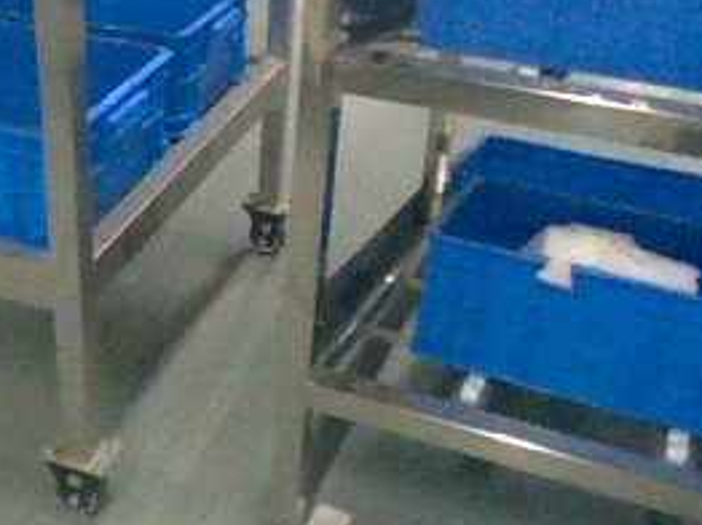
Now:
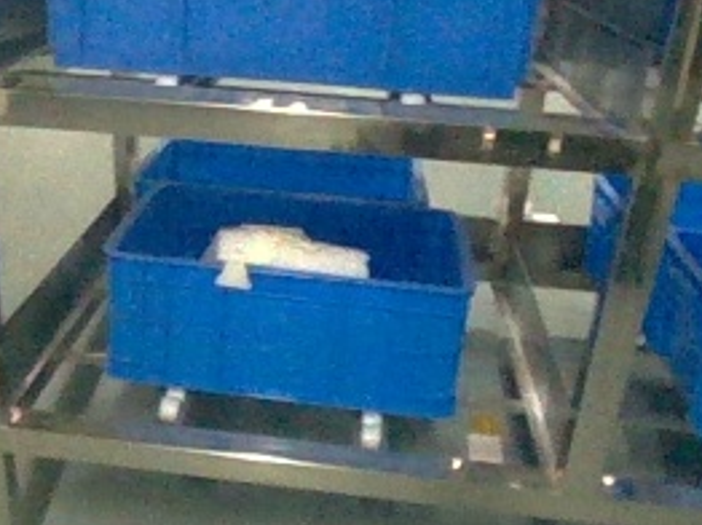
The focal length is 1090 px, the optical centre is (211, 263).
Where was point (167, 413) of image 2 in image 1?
[467, 397]
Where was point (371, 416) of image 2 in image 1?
[678, 434]
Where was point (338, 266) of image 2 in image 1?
[667, 278]
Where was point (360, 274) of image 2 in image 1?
[689, 289]
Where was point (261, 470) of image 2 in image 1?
[550, 464]
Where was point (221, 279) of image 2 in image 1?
[542, 274]
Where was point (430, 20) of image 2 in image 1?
out of view
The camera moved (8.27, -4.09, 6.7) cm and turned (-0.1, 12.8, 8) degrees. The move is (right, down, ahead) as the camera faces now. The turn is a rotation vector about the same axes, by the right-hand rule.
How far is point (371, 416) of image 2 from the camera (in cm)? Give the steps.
Match in image 1: (678, 434)
Lens distortion: small
With the camera's turn undone = (678, 434) rotated by (0.1, -12.8, -8) degrees = (429, 375)
Shift in x = 429 − 371 = 58 px
Pixels from centre = 429 − 211 = 218 px
Depth = (focal length × move right − pixels from centre × move ahead) ÷ shift = (1090 × 8.27 − 218 × 6.7) ÷ 58 = (9014.3 − 1460.6) ÷ 58 = 7553.7 ÷ 58 = 130.2 cm
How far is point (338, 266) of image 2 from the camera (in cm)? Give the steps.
Match in image 1: (667, 278)
Lens distortion: small
With the camera's turn undone = (667, 278) rotated by (0.1, -12.8, -8) degrees = (400, 232)
Shift in x = 400 − 338 = 62 px
Pixels from centre = 400 − 211 = 189 px
Depth = (focal length × move right − pixels from centre × move ahead) ÷ shift = (1090 × 8.27 − 189 × 6.7) ÷ 62 = (9014.3 − 1266.3) ÷ 62 = 7748 ÷ 62 = 125.0 cm
